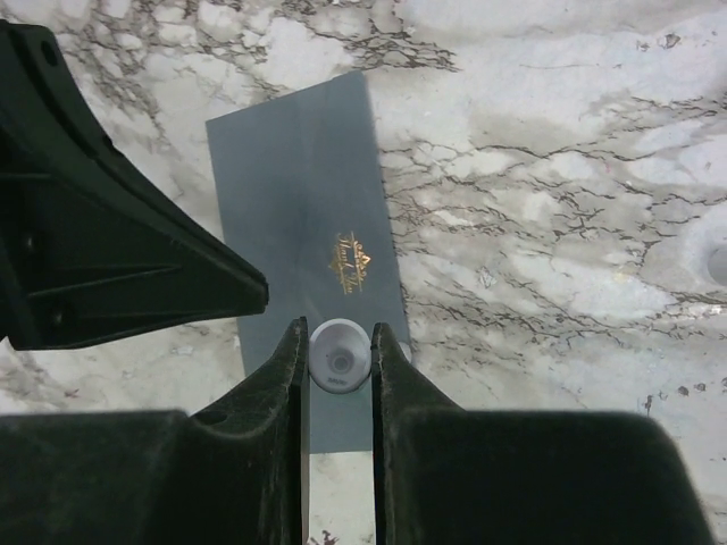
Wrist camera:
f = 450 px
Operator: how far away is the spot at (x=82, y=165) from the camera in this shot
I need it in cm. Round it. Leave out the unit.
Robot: 14
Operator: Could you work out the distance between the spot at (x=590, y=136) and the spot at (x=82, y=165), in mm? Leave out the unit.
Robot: 225
